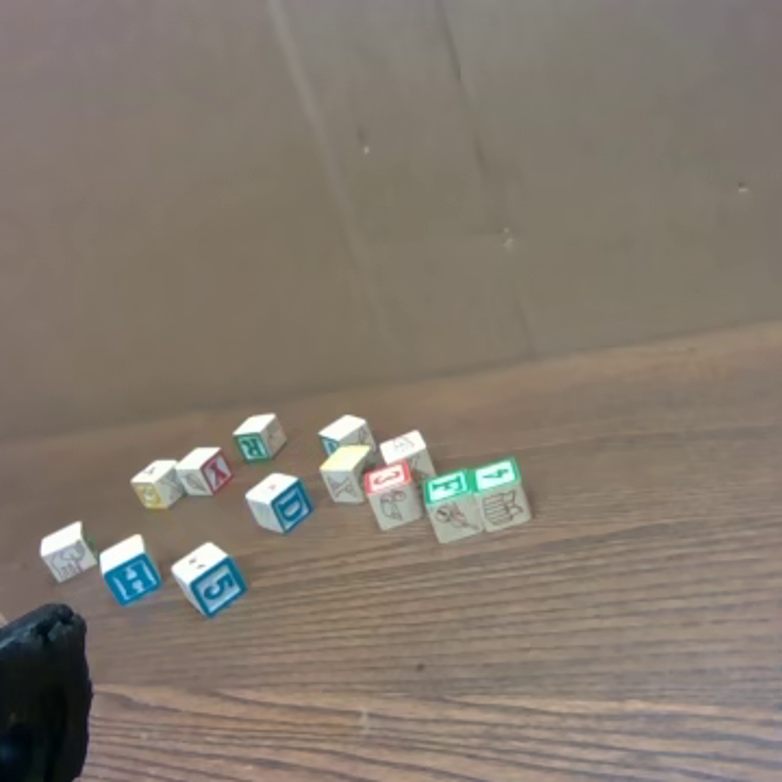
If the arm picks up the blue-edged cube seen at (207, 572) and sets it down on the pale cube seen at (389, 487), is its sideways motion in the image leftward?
no
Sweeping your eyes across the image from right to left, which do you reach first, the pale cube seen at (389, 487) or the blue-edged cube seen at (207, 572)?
the pale cube
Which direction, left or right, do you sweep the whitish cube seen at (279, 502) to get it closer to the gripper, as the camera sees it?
right
